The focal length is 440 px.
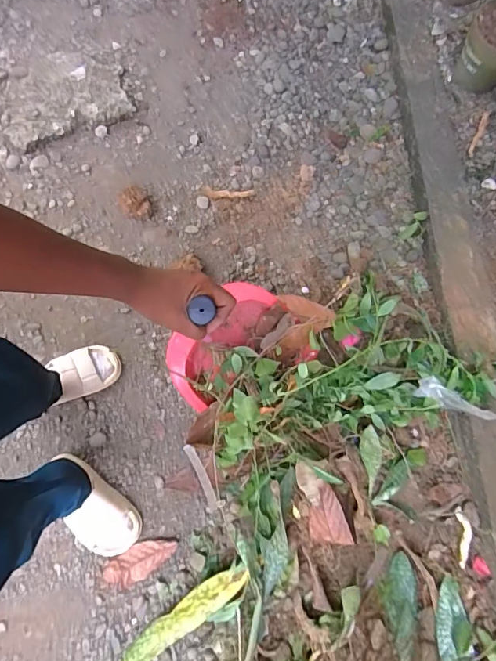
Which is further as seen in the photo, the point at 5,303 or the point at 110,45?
the point at 110,45

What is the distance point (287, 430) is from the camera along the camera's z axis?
94.8 cm

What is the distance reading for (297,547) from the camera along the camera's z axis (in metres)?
0.95

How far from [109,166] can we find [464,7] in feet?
3.83

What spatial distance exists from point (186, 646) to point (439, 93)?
143.6cm

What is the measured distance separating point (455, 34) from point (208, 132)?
0.78 metres

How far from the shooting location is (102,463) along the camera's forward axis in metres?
1.01

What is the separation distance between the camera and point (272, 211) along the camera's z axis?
115.6cm

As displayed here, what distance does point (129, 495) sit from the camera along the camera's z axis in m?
1.00

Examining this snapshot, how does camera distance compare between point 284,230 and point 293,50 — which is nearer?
point 284,230

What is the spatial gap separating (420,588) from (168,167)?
1142 mm

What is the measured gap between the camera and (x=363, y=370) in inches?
37.92

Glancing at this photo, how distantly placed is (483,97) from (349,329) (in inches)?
32.20

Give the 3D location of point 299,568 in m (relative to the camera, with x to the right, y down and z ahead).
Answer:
(0.106, 0.475, 0.965)

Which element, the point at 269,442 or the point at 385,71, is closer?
the point at 269,442

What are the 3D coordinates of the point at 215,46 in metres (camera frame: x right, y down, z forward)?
(-0.100, -0.889, 1.280)

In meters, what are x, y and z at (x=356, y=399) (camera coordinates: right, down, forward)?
(0.243, 0.146, 1.014)

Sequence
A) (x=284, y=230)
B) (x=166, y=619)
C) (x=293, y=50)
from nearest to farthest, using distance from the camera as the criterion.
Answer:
(x=166, y=619)
(x=284, y=230)
(x=293, y=50)

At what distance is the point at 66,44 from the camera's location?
1286 millimetres

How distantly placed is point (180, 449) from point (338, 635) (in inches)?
17.94

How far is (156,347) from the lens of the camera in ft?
3.53

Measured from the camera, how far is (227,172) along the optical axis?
46.18 inches

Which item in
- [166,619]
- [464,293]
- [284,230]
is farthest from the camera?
[284,230]
